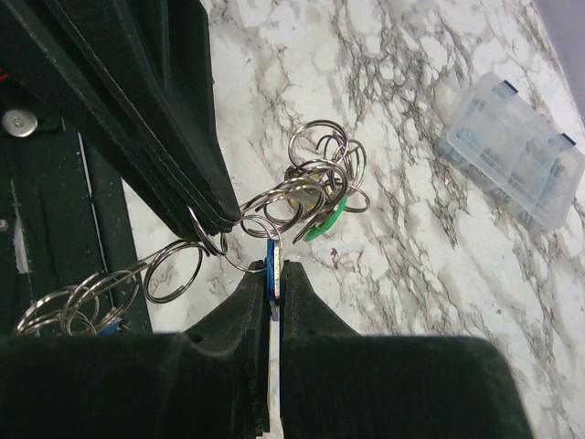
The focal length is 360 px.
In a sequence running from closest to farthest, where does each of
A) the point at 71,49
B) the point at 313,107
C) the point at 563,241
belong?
the point at 71,49 → the point at 313,107 → the point at 563,241

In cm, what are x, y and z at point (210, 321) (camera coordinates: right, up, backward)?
(-2.0, -2.3, -8.4)

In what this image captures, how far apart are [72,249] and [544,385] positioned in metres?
0.589

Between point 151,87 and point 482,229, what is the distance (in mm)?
500

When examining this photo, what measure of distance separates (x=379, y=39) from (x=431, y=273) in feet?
1.085

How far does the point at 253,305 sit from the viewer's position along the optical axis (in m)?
0.094

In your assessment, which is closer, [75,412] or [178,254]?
[75,412]

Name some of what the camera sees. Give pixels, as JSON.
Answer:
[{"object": "blue key", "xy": [271, 259]}, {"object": "green key", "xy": [328, 221]}]

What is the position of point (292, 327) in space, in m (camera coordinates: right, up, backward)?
(-0.001, -0.023, -0.079)

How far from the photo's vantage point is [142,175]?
90 mm

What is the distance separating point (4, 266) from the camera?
12.69 inches

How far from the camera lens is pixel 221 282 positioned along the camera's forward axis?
0.377m

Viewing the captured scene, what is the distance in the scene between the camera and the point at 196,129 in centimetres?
10.7

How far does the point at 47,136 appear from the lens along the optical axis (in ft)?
1.169

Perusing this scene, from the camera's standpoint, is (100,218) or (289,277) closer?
(289,277)

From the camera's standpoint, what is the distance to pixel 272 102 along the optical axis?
0.435 metres

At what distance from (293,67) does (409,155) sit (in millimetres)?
190

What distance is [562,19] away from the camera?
1.974 ft
